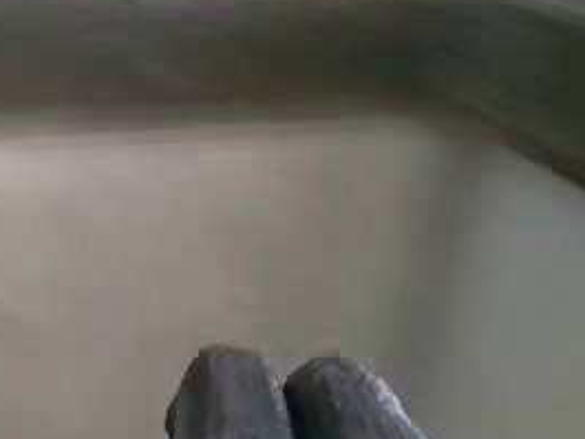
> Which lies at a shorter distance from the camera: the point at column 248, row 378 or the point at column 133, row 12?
It's the point at column 248, row 378.
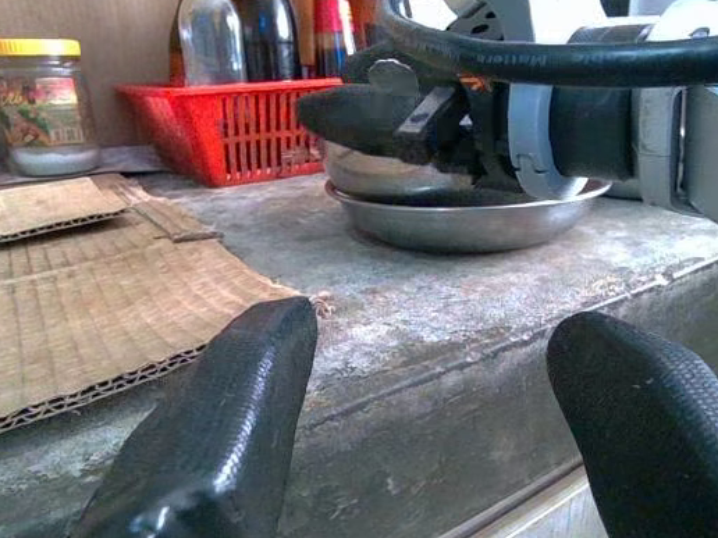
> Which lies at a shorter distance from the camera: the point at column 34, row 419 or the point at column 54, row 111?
It's the point at column 34, row 419.
